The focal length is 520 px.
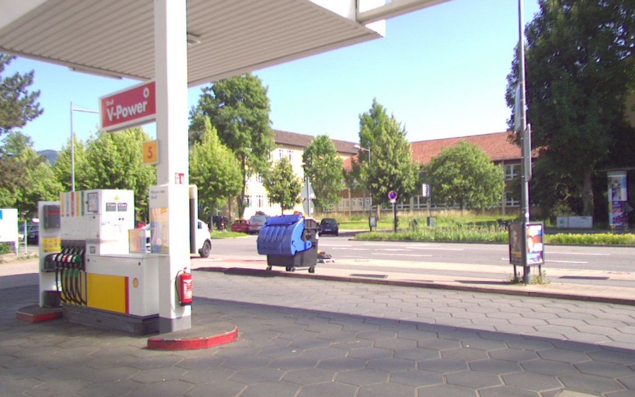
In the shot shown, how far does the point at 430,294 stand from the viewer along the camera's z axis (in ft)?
31.8

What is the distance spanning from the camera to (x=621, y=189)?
36.0 m

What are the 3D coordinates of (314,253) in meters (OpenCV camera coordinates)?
(-0.06, 1.38, 13.43)

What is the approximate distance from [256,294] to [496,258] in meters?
12.7

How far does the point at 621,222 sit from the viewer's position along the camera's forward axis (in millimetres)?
35971

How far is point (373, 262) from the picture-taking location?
63.3ft

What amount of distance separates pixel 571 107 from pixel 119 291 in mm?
35430

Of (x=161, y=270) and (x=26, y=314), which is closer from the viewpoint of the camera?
(x=161, y=270)

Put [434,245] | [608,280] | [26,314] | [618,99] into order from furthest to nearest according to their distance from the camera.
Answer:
[618,99] → [434,245] → [608,280] → [26,314]

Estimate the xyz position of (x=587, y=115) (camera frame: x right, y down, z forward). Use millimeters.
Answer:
(18395, -5478, 34781)

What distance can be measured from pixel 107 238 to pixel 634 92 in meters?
44.2

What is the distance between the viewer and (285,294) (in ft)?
34.1

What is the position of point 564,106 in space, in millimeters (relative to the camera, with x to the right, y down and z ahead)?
(16919, -6121, 35161)

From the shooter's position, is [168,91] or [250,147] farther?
[250,147]

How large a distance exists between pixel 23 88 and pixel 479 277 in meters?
25.6

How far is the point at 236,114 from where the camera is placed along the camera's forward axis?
2637 inches

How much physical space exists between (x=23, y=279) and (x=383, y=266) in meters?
10.7

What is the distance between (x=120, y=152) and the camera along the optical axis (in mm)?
35206

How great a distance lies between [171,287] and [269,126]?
220 feet

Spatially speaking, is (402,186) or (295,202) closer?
(402,186)

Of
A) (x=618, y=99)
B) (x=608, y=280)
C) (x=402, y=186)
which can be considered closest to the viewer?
(x=608, y=280)

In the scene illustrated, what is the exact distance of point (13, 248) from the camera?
947 inches

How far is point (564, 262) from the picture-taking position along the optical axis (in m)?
18.1
